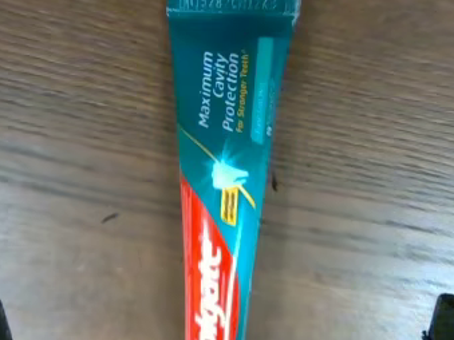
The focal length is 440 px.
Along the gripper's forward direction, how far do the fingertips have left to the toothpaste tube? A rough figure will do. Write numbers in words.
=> Five centimetres
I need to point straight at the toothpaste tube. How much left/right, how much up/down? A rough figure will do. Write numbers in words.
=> Zero centimetres to the right, then six centimetres up
